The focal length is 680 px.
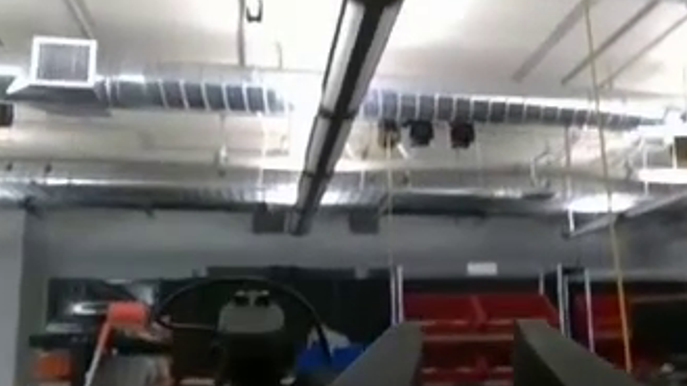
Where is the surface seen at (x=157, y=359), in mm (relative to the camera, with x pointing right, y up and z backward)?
(-782, -711, -2892)

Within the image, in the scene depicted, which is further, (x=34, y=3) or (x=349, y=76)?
(x=34, y=3)

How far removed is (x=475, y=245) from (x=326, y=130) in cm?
203.8

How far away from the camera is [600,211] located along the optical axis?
5028 millimetres

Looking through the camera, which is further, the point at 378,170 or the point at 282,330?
the point at 378,170

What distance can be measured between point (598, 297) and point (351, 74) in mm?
2559

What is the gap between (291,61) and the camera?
3.924 m

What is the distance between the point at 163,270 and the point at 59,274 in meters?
0.711

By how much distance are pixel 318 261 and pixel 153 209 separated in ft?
4.134

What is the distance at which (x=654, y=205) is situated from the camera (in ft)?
15.946

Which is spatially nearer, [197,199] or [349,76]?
[349,76]

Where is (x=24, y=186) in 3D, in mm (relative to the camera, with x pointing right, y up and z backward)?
(-2169, 34, -4789)

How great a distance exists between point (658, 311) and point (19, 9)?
3.666 m

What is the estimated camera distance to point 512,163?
486.7 cm

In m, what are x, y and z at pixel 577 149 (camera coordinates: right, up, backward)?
(1.716, 0.320, -4.841)

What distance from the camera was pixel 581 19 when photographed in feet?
11.421

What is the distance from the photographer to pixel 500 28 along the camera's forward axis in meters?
3.586

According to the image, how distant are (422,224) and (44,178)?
104.86 inches

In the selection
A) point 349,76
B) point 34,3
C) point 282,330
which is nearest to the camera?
point 282,330

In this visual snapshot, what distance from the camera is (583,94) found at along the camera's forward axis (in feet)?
13.248

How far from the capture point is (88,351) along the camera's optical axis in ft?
8.427

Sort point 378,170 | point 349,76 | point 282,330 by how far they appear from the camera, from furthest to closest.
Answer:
point 378,170
point 349,76
point 282,330

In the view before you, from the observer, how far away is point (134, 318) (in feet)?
10.101
